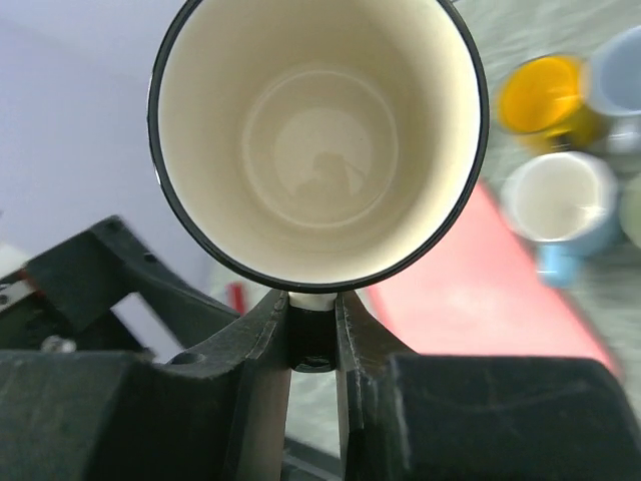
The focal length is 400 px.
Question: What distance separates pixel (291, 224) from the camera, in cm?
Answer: 14.6 cm

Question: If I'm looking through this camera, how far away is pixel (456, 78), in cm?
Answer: 10.7 cm

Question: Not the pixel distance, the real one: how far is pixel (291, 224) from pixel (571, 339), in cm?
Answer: 38.5 cm

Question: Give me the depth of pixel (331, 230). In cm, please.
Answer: 14.5 cm

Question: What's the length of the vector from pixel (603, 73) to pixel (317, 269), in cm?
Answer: 39.5 cm

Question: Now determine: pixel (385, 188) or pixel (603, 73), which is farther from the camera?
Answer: pixel (603, 73)

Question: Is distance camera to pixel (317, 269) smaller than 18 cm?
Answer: yes

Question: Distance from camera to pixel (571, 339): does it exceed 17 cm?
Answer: yes

